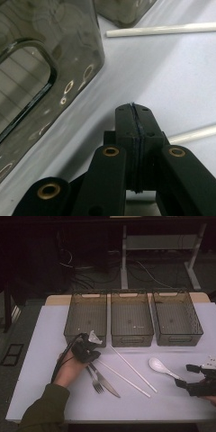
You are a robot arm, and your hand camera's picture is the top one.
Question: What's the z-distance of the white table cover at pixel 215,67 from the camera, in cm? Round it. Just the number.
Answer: 12

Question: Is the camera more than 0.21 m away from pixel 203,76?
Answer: Nope

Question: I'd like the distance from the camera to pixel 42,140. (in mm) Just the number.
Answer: 120

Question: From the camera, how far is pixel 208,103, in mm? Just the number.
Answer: 114

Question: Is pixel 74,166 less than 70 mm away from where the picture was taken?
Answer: Nope

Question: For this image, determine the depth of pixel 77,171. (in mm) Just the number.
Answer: 113

